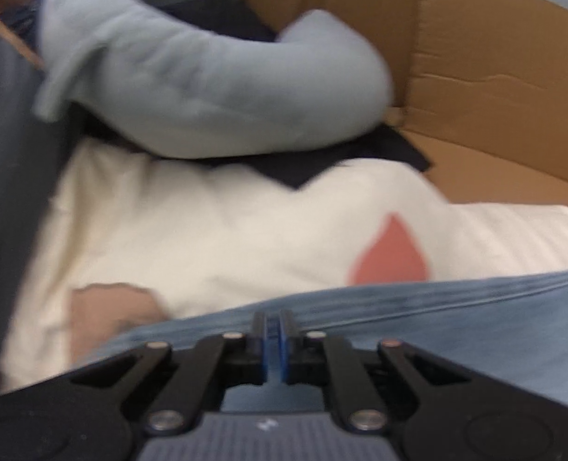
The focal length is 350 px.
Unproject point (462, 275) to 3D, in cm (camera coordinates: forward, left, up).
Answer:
(24.9, -14.5, -3.6)

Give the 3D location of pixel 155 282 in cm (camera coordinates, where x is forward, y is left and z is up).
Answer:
(19.1, 7.6, -3.1)

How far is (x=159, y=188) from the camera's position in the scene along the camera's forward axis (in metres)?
0.247

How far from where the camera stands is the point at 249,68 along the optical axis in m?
0.194

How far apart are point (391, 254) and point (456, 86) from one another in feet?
1.033

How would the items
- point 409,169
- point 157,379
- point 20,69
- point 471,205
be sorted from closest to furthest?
point 157,379
point 20,69
point 409,169
point 471,205

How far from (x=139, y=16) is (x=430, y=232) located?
248mm

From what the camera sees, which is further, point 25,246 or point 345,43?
point 345,43

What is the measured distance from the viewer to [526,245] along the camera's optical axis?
0.875ft

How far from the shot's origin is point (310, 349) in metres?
0.100

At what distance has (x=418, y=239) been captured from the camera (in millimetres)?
223

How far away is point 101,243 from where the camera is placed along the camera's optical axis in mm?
211

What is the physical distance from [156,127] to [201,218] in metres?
0.068

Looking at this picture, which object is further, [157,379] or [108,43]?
[108,43]

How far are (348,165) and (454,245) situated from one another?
11.6cm

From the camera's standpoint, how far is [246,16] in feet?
0.985

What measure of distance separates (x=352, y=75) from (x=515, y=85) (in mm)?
280

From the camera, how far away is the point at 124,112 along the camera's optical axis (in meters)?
0.194

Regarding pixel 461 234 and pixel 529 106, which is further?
pixel 529 106

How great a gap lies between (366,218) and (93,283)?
176mm

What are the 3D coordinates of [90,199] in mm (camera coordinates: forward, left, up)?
(223, 142, 23)

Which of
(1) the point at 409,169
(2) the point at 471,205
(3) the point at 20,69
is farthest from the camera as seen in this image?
(2) the point at 471,205

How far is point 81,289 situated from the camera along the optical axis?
18.5 cm
